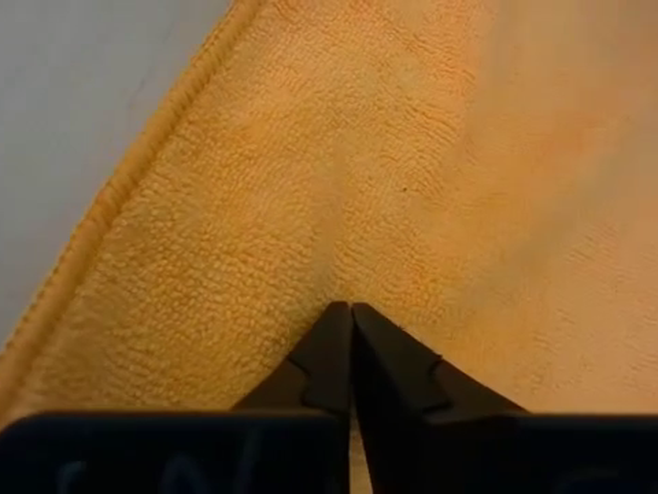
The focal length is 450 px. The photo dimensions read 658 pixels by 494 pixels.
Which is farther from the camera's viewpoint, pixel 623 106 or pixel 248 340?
pixel 623 106

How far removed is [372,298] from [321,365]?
0.04 meters

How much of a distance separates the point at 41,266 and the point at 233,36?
0.206 ft

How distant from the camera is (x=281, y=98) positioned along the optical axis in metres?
0.11

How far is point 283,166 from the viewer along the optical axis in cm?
10.5

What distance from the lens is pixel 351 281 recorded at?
0.11 m

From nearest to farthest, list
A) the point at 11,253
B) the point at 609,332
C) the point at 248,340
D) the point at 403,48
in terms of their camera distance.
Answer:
1. the point at 11,253
2. the point at 248,340
3. the point at 403,48
4. the point at 609,332

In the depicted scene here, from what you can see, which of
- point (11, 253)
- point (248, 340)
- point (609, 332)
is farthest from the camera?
point (609, 332)

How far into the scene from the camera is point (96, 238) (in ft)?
0.28

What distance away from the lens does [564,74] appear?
0.479 feet

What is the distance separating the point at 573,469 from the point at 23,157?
0.09 metres

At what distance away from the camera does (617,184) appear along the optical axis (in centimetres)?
15.3

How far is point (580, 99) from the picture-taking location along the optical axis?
14.9cm

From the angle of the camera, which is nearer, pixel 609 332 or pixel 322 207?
pixel 322 207

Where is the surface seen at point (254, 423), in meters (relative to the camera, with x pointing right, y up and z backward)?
(-0.006, -0.014, -0.034)

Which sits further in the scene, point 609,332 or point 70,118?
point 609,332

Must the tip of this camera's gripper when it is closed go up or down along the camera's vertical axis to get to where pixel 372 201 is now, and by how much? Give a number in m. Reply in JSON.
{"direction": "up", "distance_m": 0.032}

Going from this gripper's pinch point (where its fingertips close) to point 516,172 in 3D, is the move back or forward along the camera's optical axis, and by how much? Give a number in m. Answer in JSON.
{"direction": "forward", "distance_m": 0.026}

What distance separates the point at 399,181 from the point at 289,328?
0.158 feet

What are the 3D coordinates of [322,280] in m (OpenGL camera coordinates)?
(-0.002, -0.008, -0.107)

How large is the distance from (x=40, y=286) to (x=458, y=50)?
120 mm

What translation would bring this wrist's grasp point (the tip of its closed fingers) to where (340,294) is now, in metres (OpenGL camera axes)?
(-0.004, 0.009, 0.000)

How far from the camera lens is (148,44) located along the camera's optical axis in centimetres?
9.0

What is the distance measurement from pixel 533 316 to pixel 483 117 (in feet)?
0.20

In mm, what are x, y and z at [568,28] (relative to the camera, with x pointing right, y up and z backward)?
(78, 71, -147)

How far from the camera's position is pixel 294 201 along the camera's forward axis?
105 mm

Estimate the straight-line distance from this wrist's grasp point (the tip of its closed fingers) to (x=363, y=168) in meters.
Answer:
0.04
